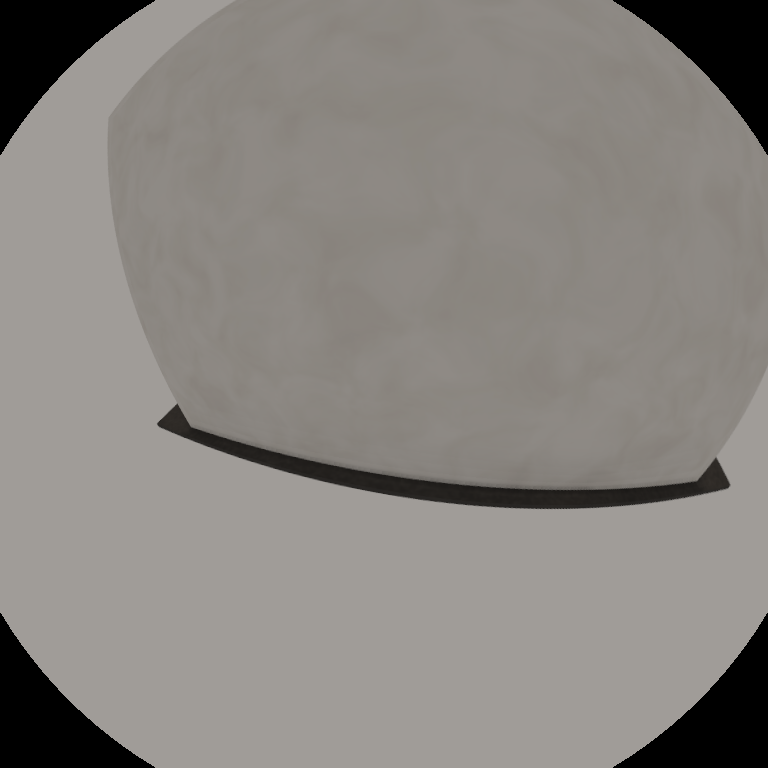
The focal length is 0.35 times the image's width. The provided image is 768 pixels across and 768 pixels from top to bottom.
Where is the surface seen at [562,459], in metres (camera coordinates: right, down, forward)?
(1.021, 0.432, 1.265)

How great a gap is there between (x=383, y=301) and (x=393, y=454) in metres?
0.912

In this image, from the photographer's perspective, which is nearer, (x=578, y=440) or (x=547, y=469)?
(x=578, y=440)

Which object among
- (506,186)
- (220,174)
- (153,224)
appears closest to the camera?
(506,186)

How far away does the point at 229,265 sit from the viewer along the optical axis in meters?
1.093

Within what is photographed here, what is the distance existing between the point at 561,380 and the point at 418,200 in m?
0.942

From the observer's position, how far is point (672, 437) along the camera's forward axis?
0.950 meters

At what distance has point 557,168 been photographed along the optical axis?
1.852 feet

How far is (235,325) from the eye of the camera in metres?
1.301

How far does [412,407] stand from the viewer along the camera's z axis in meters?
1.314

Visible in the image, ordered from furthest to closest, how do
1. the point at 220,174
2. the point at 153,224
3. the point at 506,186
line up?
1. the point at 153,224
2. the point at 220,174
3. the point at 506,186

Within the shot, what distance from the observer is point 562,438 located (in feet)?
3.890

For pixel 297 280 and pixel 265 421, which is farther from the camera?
pixel 265 421

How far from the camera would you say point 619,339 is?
32.42 inches

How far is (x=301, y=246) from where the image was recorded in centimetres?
97.4

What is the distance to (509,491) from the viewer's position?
58.40 inches

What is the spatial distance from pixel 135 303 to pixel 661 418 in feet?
12.102

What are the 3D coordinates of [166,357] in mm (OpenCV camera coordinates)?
(-1761, -215, 1676)

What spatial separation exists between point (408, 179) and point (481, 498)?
5.477 ft

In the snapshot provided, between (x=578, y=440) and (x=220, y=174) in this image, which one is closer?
(x=220, y=174)

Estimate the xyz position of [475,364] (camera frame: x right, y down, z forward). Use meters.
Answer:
(0.387, -0.083, 1.093)

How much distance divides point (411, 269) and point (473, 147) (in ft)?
1.708

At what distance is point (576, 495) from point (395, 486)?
1.226 metres
